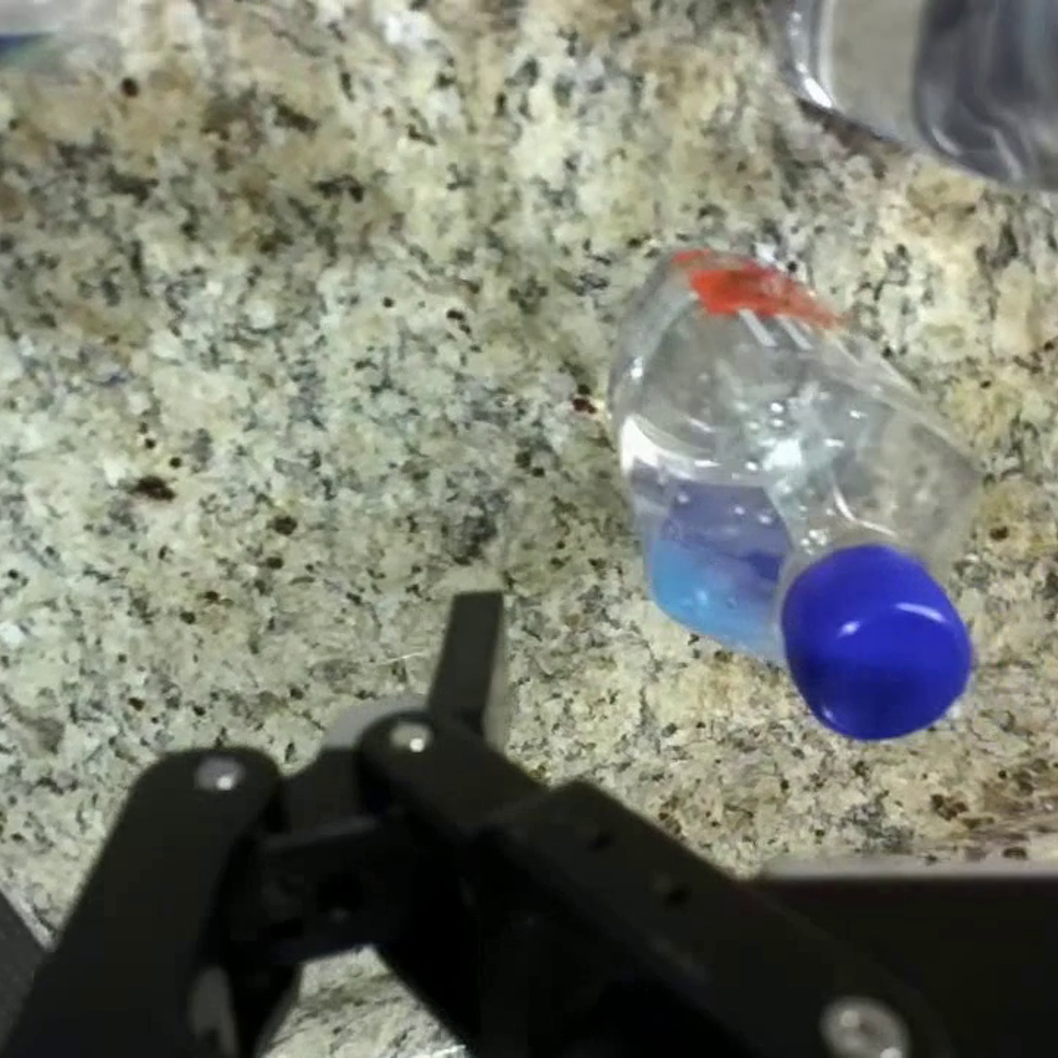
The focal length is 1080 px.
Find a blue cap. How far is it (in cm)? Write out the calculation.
Position in the image: (875, 641)
Edges: (822, 557), (922, 727)
Size in the image = √((922 − 822)² + (727 − 557)²) = 197 px
Actual size ≈ 3.3 cm
Depth = focal length × actual size / size in the image = 1080 × 3.3 / 197 = 18.1 cm
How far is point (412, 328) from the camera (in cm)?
33.1
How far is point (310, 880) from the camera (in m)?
0.112
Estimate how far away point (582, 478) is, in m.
0.359
